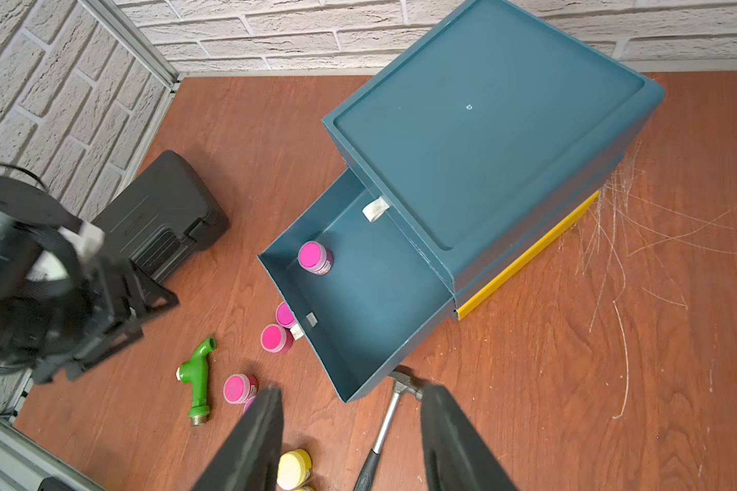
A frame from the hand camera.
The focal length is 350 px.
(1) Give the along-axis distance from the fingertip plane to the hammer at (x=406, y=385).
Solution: About 22.0 centimeters.
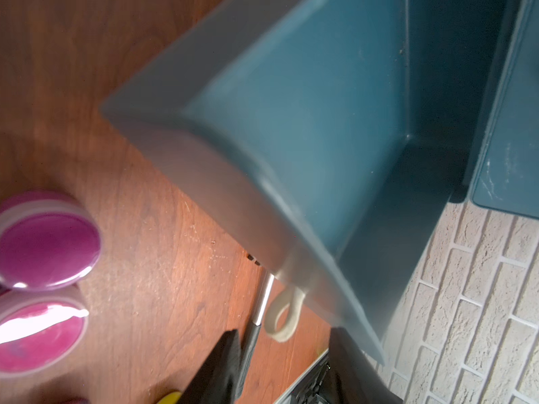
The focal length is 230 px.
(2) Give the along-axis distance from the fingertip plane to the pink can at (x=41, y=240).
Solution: About 1.2 centimeters.
